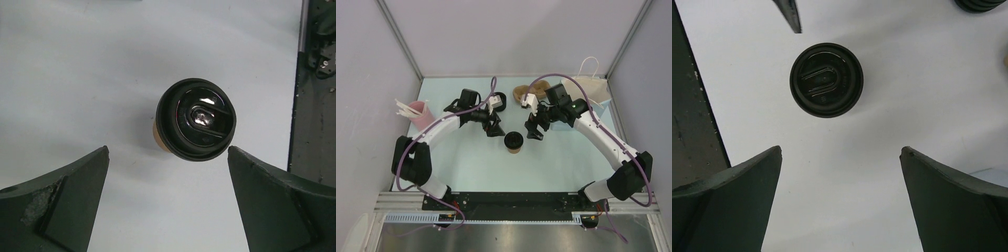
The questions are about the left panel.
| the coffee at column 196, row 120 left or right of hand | right |
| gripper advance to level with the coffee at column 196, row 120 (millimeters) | 55 |
